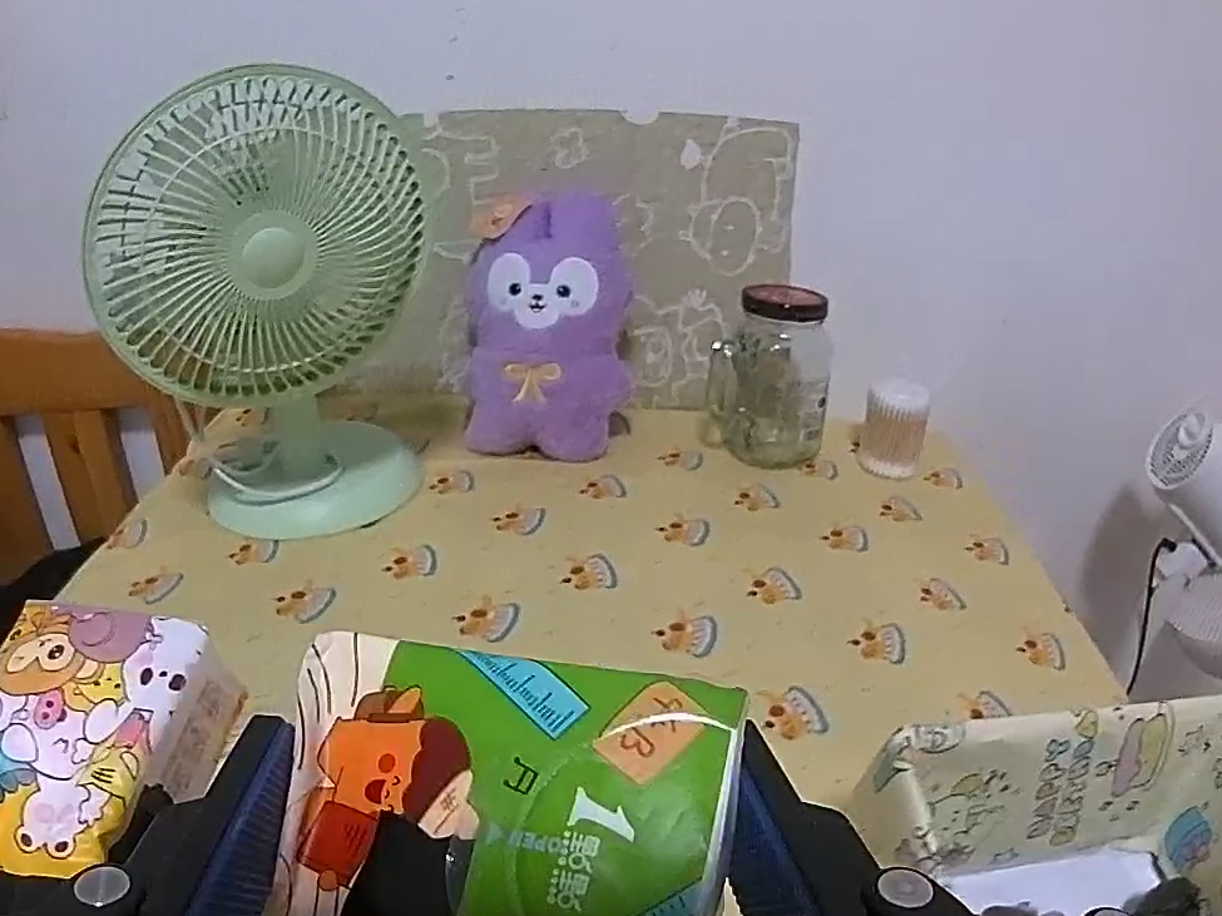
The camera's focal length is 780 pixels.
Operator: Distance of the dark lid near (793,303) relative to the fuzzy purple bunny plush near (550,281)?
A: 0.091 meters
B: 0.063 meters
C: 0.193 meters
D: 0.132 meters
Robot: C: 0.193 meters
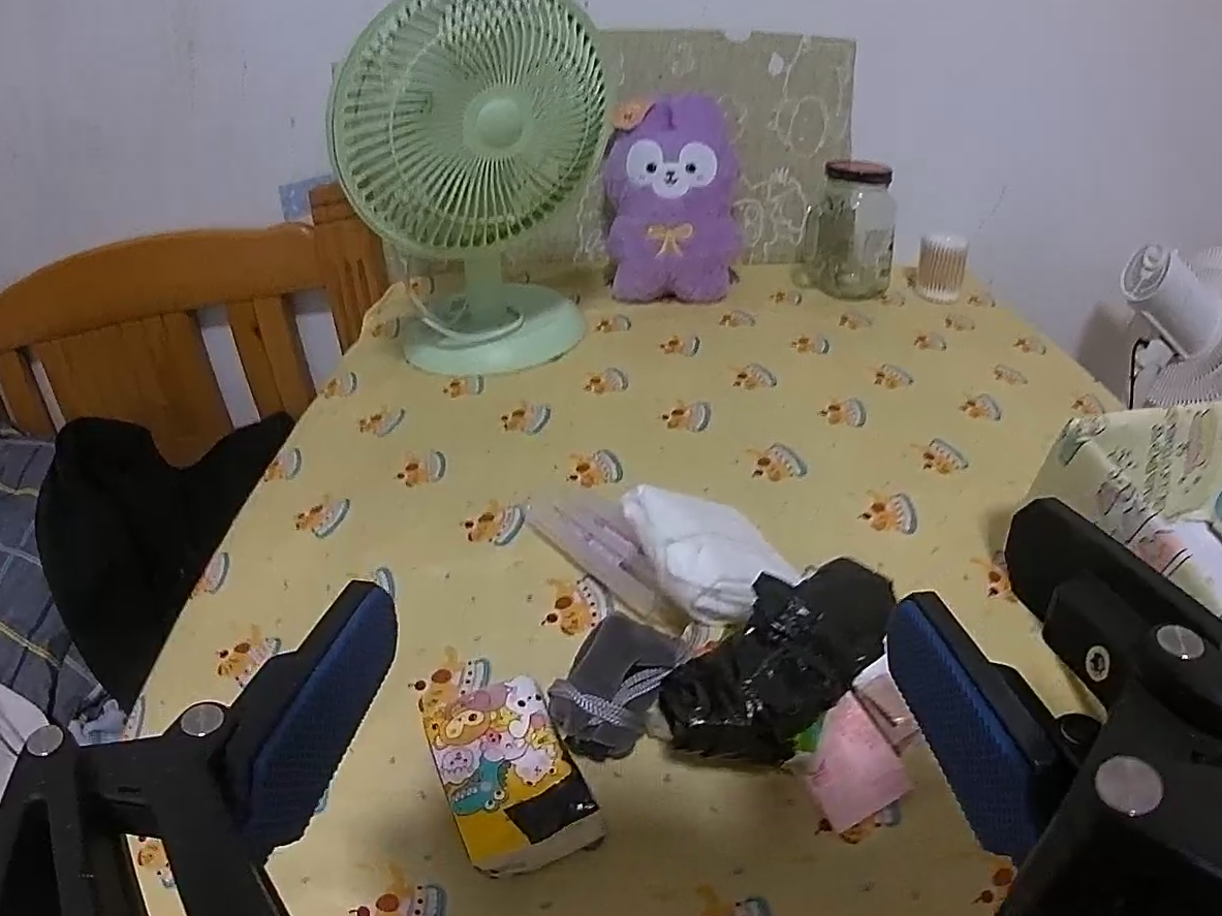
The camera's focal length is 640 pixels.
Operator: Distance of the wooden bed headboard near (112,329) relative to the green desk fan near (467,111)?
A: 0.726 meters
B: 0.369 meters
Robot: A: 0.726 meters
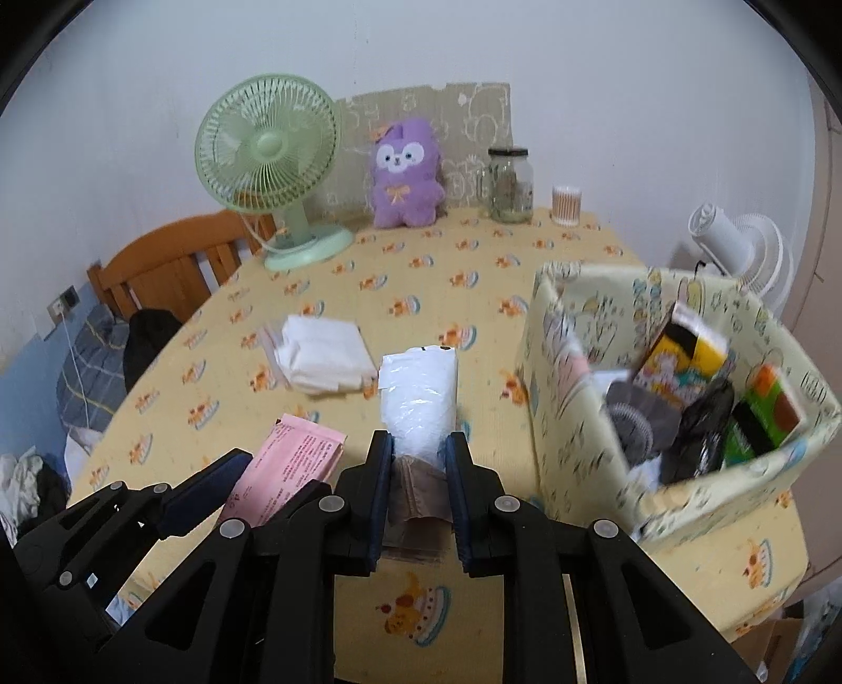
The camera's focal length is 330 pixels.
Operator: Distance of the white plastic pack near (416,383) relative to the white cloth near (320,354)?
A: 0.231 meters
B: 0.132 meters
Robot: B: 0.132 meters
